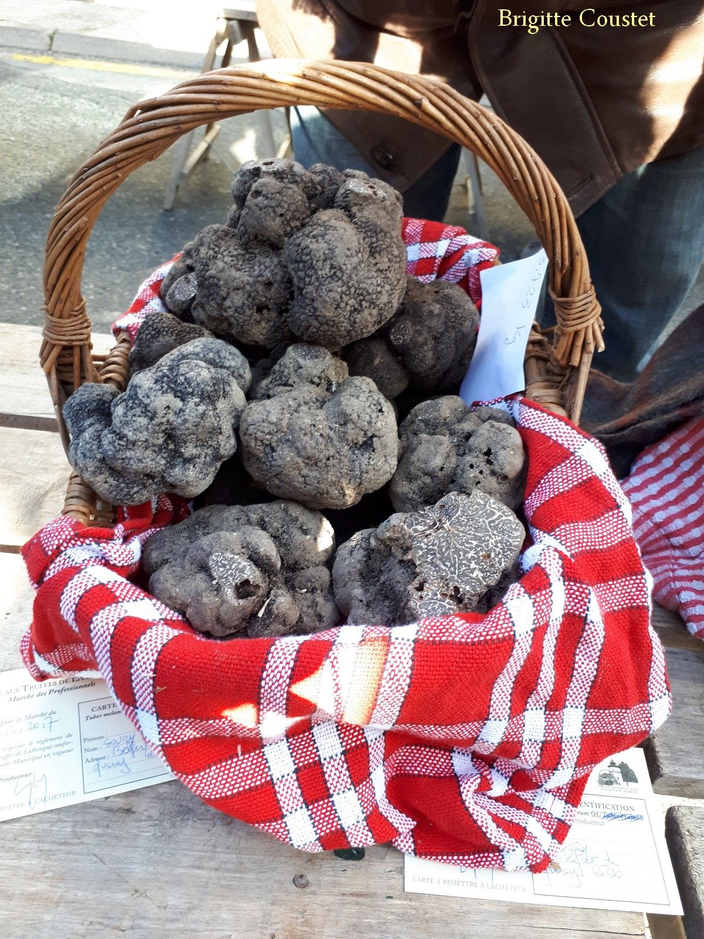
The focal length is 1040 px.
[request] For a two-finger grasp, how wide is the wicker basket in millimetres? Format: JSON
[reply] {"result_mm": 269}
[request] I want to know how far the truffle pile is from the camera. In millimetres, please. Format: JSON
[reply] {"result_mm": 542}
[request] Any idea how wide the truffle pile is in millimetres? Format: JSON
[reply] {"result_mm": 250}
[request] Distance of the truffle pile at (308, 422) relative to the white paper card at (586, 854) in millimetres? Format: JSON
[reply] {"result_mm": 258}
